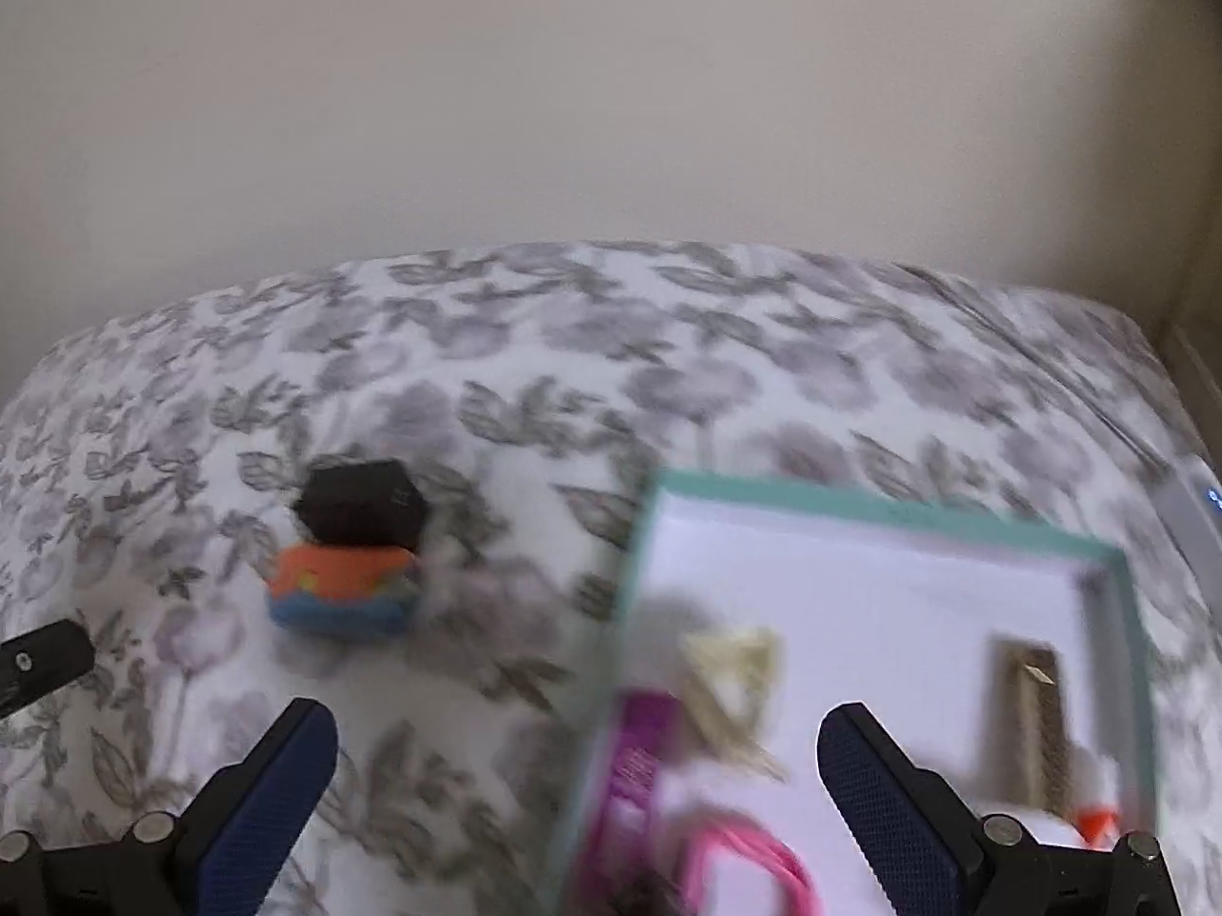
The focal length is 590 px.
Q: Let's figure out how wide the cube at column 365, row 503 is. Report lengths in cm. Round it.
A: 4
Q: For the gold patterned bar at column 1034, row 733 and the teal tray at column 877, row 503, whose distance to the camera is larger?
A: teal tray
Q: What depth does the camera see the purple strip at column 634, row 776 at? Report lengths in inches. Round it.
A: 7
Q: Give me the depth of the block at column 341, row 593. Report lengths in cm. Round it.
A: 24
